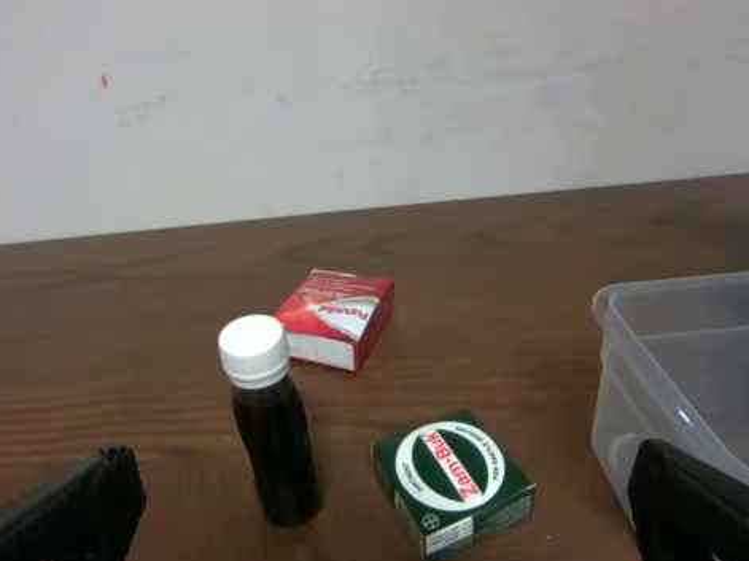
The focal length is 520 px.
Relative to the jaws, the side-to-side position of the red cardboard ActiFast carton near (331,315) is 0.030 m to the left.
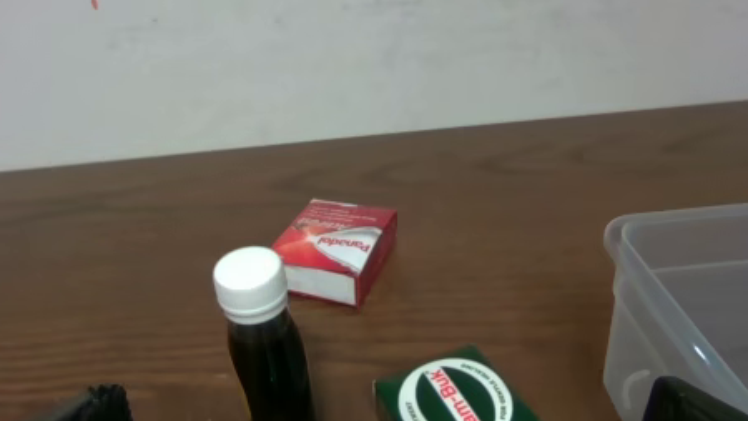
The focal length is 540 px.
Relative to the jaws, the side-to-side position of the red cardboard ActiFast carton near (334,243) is 0.028 m to the left.
